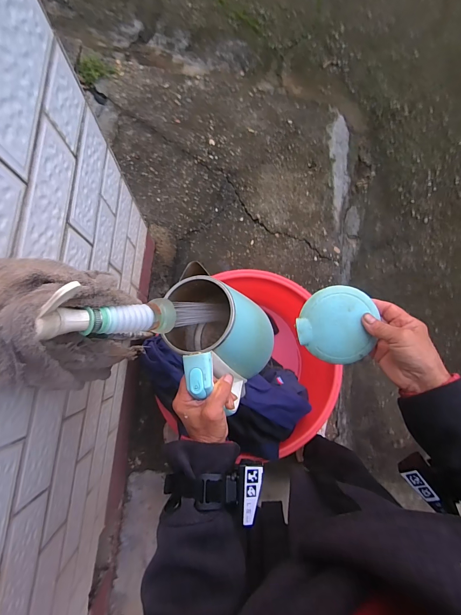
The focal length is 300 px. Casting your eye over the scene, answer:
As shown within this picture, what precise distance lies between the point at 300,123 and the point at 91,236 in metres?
1.16

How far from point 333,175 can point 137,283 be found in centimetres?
93.7

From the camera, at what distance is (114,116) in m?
1.25

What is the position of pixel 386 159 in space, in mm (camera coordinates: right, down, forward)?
(710, -674, 1386)

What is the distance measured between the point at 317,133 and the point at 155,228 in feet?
2.67

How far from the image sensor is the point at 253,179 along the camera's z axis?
1.24 m

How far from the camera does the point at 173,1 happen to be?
56.38 inches

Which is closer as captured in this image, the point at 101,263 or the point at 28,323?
the point at 28,323

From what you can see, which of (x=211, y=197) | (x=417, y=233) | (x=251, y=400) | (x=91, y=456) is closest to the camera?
(x=91, y=456)

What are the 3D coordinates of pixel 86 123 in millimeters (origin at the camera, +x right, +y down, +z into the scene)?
(-228, -293, 484)

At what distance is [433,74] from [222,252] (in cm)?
136.2

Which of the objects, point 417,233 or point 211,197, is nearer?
point 211,197

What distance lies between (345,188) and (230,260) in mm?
628

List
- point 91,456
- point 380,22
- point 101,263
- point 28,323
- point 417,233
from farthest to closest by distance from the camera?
point 380,22
point 417,233
point 91,456
point 101,263
point 28,323

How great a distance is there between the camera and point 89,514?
27.82 inches

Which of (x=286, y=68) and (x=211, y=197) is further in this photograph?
(x=286, y=68)

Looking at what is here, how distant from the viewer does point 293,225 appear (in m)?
1.21

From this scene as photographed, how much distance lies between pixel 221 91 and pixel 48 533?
61.69 inches

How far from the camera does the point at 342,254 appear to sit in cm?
123.9

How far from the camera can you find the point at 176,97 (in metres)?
1.29

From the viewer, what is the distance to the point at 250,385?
0.88 m

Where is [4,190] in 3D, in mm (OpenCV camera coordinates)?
(-232, -120, 312)

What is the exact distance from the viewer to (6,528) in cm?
38.1
